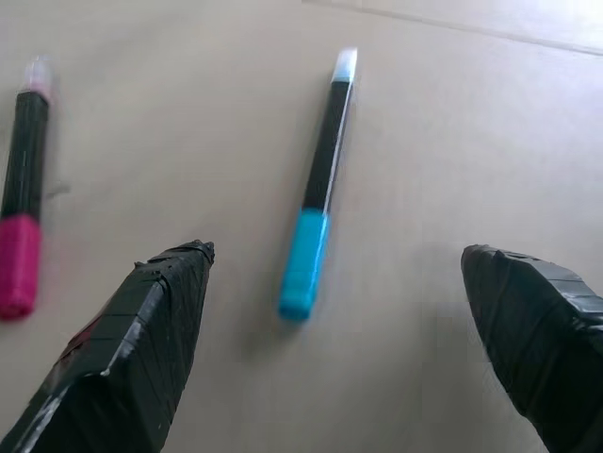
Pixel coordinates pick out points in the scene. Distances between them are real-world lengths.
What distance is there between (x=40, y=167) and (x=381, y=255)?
12.4cm

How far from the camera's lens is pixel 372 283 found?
0.106 m

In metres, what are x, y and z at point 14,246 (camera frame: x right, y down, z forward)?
(-0.084, 0.006, 0.109)

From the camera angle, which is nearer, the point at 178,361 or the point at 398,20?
the point at 178,361

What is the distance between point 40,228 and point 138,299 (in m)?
0.083

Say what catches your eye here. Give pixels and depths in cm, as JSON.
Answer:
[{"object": "blue-capped pen", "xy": [321, 178], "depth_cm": 12.1}]

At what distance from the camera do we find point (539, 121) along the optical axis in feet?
0.479

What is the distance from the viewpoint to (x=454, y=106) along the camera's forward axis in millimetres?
151

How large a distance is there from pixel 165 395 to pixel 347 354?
0.046 m

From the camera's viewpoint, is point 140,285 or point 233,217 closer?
point 140,285

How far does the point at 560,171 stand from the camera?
0.427 feet

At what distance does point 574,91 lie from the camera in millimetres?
157

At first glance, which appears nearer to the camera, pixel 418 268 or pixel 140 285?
pixel 140 285

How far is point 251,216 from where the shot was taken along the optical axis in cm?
12.1

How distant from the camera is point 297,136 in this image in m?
0.143

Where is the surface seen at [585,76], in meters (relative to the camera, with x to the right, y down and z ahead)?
(0.127, -0.066, 0.162)

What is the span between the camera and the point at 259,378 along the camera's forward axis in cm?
9.1
